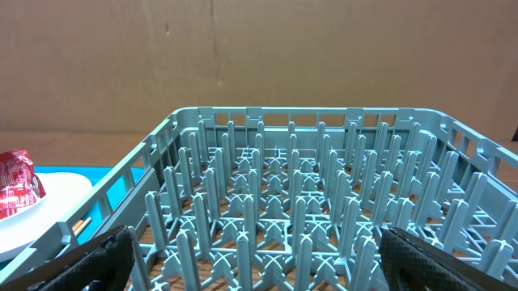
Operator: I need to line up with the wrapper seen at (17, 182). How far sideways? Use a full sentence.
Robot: Compared with the fingertips, the wrapper seen at (17, 182) sits off to the side by 0.335m to the left.
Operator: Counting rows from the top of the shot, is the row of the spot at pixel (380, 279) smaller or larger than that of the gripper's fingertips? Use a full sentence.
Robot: The row number is larger for the spot at pixel (380, 279).
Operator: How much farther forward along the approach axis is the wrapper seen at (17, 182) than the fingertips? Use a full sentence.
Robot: The forward offset of the wrapper seen at (17, 182) from the gripper's fingertips along the approach axis is 0.234m.
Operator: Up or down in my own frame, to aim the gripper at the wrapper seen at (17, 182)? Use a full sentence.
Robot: In the end effector's frame, the vertical direction toward the wrapper seen at (17, 182) is down.
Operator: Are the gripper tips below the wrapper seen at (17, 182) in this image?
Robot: Yes.
